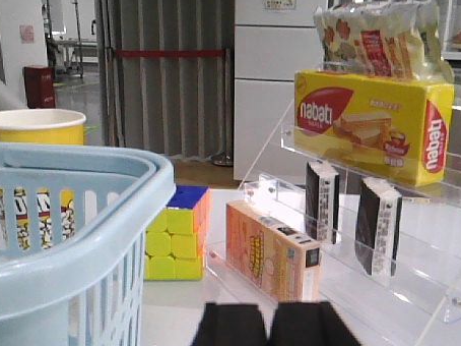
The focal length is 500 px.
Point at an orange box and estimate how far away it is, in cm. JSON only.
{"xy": [385, 126], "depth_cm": 48.0}
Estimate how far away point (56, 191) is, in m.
0.40
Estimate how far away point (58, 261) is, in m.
0.21
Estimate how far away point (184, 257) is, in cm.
57.4
